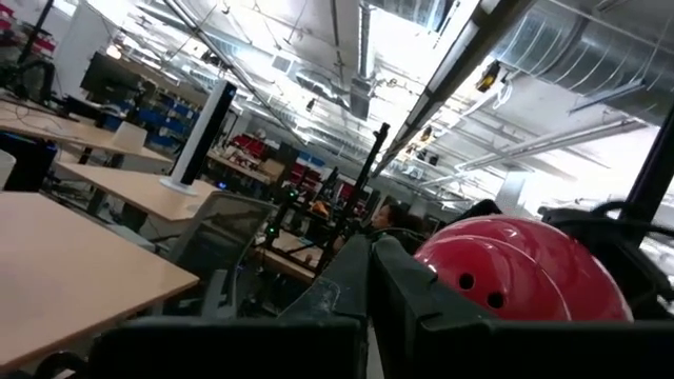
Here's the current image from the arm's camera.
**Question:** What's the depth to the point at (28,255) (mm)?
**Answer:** Approximately 908 mm.

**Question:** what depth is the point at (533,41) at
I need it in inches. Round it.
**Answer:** The camera is 88 in from the point at (533,41).

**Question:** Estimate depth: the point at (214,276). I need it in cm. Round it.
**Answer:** Its depth is about 155 cm.

